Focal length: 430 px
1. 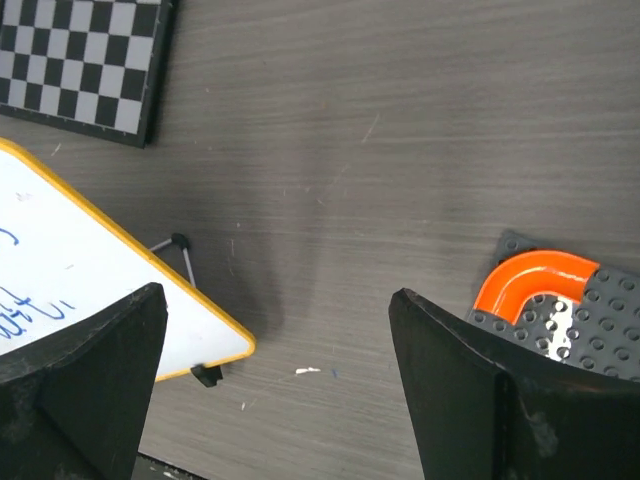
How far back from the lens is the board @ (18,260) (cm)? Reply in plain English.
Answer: Its depth is about 32.8 cm.
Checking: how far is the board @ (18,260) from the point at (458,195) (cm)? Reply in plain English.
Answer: Approximately 36.5 cm.
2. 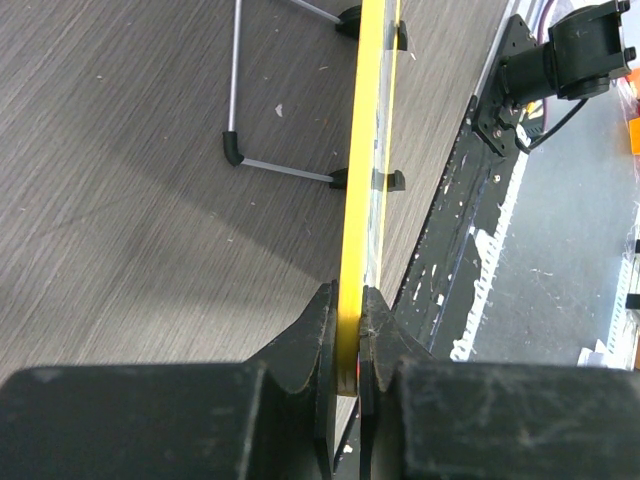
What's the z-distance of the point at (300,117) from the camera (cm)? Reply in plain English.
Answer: That's 37.3 cm.
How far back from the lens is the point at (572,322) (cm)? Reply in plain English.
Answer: Roughly 61.5 cm from the viewpoint.
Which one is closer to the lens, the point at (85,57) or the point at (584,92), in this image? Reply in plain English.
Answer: The point at (85,57), I think.
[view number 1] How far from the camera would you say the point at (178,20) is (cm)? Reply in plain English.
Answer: The camera is 47.5 cm from the point at (178,20).
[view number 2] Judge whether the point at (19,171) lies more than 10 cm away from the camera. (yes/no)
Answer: Yes
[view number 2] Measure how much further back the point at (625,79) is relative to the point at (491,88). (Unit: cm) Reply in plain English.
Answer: By about 24.9 cm.
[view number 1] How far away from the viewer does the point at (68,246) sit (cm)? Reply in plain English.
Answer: It's 31.3 cm away.
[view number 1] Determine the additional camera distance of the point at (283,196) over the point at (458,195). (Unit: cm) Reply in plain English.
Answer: The gap is 6.0 cm.
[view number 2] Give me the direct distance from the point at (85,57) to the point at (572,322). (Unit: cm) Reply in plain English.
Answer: ~66.5 cm
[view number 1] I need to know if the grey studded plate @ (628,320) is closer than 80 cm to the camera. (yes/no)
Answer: Yes
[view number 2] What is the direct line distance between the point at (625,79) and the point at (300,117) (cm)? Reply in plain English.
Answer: It's about 73.5 cm.
